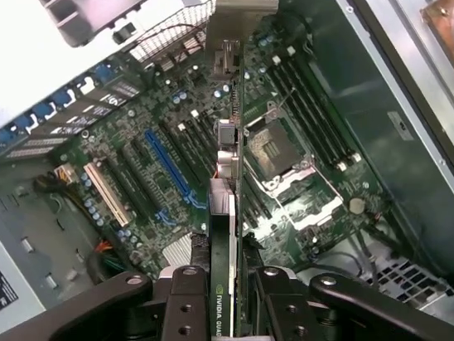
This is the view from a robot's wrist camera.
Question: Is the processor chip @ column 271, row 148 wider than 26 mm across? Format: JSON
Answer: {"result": true}

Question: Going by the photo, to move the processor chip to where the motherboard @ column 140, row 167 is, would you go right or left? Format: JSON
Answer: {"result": "left"}

